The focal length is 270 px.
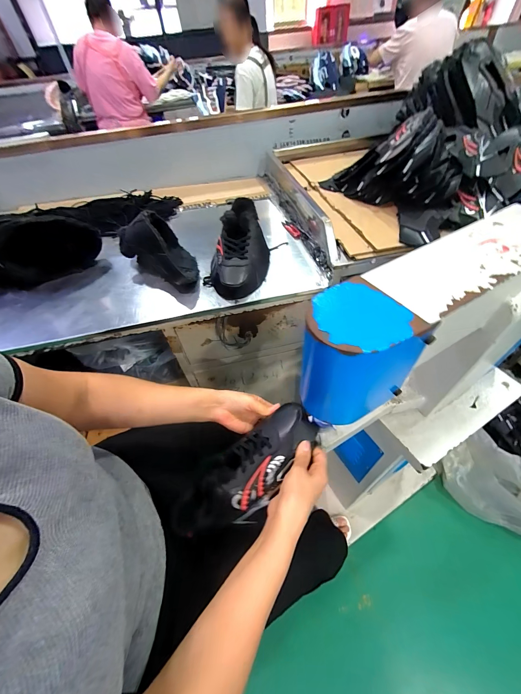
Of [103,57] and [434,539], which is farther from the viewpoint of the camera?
[103,57]

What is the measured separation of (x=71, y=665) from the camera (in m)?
0.17

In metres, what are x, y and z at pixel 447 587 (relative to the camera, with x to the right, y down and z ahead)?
(0.547, 0.705, 0.799)

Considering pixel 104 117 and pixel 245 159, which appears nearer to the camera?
pixel 245 159

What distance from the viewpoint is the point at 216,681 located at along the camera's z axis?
240 mm

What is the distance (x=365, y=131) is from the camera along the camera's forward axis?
3.150 feet

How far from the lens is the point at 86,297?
61.6 centimetres

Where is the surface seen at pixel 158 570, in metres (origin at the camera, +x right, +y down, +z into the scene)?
(-0.130, 0.284, 0.348)

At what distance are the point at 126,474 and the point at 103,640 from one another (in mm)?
234

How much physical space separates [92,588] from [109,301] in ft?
1.73

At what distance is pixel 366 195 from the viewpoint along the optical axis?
697 millimetres

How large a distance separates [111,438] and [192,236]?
0.53 metres

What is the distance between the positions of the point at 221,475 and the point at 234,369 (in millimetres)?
379

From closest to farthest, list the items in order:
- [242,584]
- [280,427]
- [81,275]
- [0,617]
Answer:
[0,617] < [242,584] < [280,427] < [81,275]

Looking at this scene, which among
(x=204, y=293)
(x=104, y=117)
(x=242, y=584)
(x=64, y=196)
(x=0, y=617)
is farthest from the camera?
(x=104, y=117)

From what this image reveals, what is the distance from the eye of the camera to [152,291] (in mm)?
610

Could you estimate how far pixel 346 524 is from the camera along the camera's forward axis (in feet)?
2.86

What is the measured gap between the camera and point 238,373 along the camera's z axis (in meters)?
0.76

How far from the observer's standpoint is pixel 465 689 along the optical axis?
0.68 metres

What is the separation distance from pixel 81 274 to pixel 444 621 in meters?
1.35

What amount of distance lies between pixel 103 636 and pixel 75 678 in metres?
0.03

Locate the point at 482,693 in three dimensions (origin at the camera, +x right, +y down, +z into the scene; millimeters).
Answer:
(547, 854, 672)

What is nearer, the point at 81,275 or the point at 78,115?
the point at 81,275
